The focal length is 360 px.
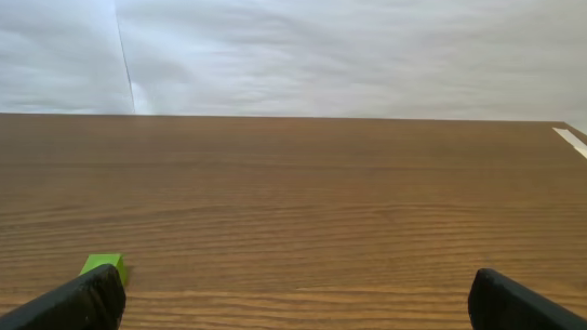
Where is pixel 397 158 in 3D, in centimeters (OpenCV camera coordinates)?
(15.1, -0.9, 51.5)

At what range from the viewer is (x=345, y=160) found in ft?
1.655

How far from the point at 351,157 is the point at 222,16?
0.961 ft

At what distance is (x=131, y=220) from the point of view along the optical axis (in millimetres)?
381

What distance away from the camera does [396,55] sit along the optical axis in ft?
1.915

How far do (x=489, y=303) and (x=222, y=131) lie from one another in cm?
52.3

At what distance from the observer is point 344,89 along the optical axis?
61.2 centimetres

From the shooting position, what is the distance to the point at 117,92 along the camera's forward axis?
1.986ft

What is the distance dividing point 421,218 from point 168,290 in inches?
10.80

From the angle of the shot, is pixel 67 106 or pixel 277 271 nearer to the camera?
pixel 277 271

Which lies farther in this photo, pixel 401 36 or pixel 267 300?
pixel 401 36

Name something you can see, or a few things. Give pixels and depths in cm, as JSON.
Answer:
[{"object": "plain white backdrop", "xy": [384, 44], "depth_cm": 57.5}]

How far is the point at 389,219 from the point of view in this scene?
0.396 m

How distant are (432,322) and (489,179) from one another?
0.269m

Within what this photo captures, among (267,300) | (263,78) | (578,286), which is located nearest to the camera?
(267,300)

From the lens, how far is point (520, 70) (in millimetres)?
597

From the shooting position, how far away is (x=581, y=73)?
601 mm

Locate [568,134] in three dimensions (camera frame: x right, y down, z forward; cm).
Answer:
(47.6, -5.2, 60.9)
